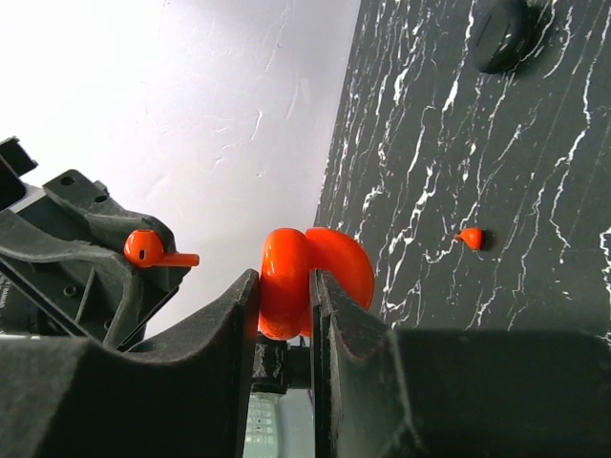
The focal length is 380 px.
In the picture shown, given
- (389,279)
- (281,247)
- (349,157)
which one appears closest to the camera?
(281,247)

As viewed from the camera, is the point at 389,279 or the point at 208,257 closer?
the point at 389,279

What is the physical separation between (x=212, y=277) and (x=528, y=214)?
67.7 centimetres

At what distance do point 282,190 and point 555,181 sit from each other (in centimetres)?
58.2

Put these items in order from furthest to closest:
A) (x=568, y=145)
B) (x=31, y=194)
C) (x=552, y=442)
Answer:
(x=31, y=194) → (x=568, y=145) → (x=552, y=442)

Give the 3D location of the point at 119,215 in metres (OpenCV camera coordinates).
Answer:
(-0.096, -0.009, 0.193)

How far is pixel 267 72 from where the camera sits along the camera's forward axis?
68.4 cm

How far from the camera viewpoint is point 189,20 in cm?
63.6

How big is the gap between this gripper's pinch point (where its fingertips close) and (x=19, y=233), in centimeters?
15.6

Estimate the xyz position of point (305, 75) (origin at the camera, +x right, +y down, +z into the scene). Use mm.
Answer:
(0, -291, 695)

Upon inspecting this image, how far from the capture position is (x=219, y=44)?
655mm

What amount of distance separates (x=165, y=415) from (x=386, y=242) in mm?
394

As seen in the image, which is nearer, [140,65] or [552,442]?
[552,442]

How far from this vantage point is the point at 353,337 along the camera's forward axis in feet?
0.257

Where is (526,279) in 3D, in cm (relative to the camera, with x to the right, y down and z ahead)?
(13.6, 2.9, 23.0)

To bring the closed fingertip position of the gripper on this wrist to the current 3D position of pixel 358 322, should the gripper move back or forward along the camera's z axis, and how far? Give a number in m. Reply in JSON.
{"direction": "back", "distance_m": 0.060}

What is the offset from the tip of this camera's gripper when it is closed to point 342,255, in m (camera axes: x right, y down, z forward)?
(0.023, -0.007, 0.010)

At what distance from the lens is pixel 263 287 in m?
0.144

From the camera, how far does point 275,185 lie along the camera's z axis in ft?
2.492

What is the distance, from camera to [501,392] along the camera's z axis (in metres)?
0.031

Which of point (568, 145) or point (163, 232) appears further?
point (568, 145)

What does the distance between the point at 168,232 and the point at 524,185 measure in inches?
8.59

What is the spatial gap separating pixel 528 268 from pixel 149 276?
0.230m

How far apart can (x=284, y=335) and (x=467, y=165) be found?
22.7cm

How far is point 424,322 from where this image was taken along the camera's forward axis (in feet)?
1.096

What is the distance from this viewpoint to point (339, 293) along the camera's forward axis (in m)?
0.112

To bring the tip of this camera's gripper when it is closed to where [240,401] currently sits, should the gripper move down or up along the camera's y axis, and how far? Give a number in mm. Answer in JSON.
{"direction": "down", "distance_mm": 27}
